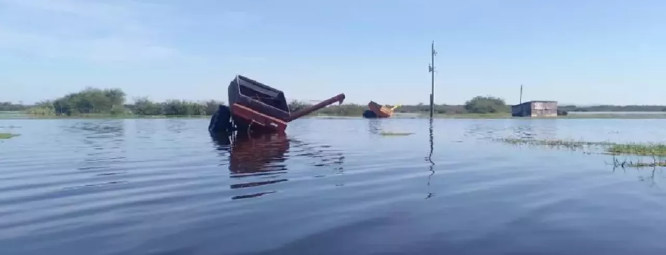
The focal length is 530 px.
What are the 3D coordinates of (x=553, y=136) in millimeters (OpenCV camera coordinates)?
(14267, 554, 34469)

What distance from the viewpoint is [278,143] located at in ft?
91.4

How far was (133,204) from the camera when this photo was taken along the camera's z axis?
10414 mm

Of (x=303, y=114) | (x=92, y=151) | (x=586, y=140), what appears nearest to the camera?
(x=92, y=151)

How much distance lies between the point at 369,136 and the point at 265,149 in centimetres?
1140

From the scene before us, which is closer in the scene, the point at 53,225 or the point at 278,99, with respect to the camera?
the point at 53,225

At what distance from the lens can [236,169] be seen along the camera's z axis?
16.2 metres

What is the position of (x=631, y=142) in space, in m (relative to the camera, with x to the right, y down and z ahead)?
(15.42, 0.77, 27.58)

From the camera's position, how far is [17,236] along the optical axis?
7.93m

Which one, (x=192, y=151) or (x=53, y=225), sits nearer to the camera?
(x=53, y=225)

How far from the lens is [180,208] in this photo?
9.96m

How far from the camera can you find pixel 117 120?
69.7m

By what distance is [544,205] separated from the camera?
10539 mm

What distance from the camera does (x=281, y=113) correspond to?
36625 mm

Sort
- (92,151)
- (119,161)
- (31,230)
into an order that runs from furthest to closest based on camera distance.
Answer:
(92,151), (119,161), (31,230)

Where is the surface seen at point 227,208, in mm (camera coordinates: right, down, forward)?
(-1963, 1521, 9977)

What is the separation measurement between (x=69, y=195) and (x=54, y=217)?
2355mm

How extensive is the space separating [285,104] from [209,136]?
22.6 feet

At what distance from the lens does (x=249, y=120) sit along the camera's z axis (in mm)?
35312

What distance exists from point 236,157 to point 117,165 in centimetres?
428

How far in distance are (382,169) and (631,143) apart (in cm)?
1503

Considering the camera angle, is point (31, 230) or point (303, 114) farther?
point (303, 114)

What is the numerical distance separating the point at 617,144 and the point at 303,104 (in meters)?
41.6
